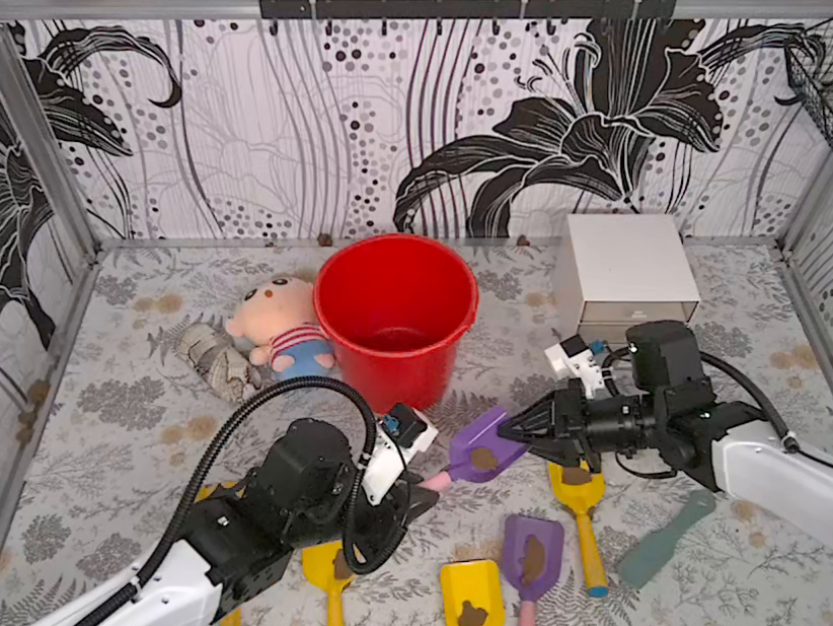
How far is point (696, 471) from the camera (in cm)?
67.1
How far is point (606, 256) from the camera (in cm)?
101.6
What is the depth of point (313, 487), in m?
0.616
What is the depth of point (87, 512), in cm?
94.3
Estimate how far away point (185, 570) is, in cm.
54.8
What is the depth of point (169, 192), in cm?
119.2
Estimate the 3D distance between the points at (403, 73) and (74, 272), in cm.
65.1
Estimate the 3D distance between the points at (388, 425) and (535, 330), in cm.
50.5
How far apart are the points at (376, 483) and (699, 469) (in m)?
0.293
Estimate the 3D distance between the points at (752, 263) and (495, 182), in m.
0.444
